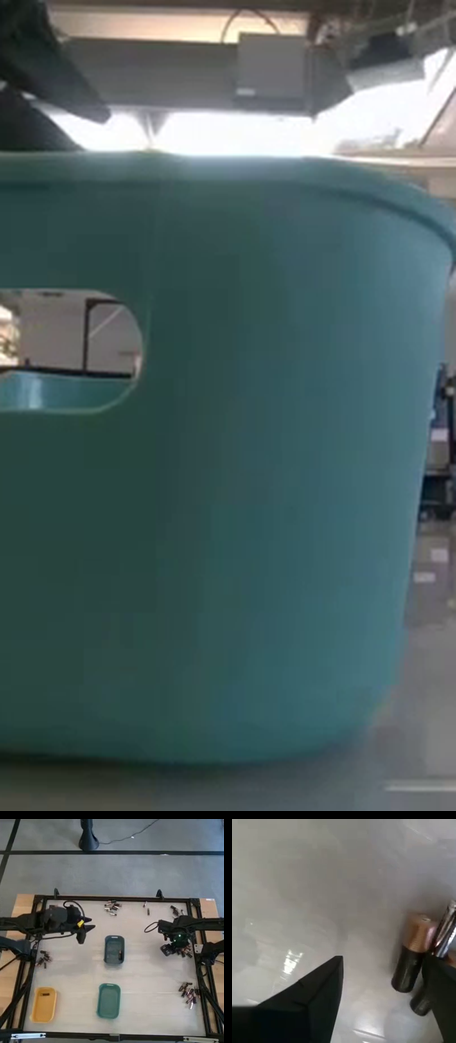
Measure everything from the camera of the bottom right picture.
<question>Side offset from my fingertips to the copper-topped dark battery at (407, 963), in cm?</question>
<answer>1.3 cm to the right</answer>
